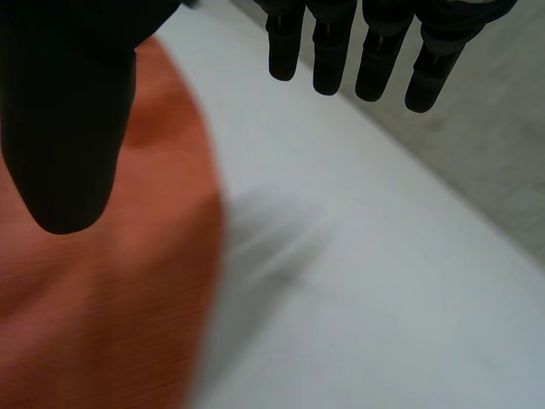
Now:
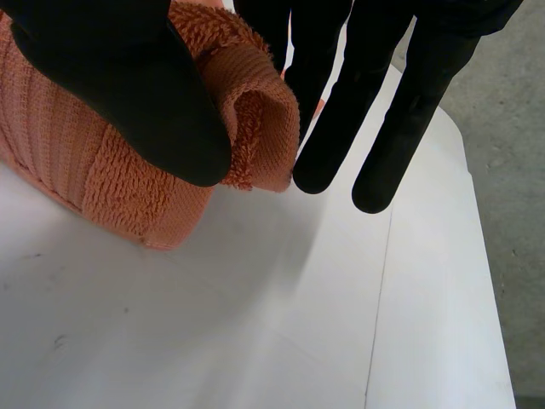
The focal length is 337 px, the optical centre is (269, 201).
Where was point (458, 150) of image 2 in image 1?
out of view
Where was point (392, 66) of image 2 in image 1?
[526, 255]
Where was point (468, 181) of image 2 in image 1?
out of view
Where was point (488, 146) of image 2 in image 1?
out of view
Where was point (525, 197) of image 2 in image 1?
out of view
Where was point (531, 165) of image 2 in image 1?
out of view
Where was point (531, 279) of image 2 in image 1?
out of view
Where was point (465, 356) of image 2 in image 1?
out of view
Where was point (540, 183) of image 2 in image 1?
out of view
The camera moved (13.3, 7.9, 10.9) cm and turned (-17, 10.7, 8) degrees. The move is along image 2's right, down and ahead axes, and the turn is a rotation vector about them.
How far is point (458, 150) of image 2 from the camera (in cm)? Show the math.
Match in image 1: out of view, so can't triangulate
Depth by eye ≈ 49.1 cm
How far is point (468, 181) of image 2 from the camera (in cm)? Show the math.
Match in image 1: out of view, so can't triangulate
Depth by eye ≈ 43.2 cm
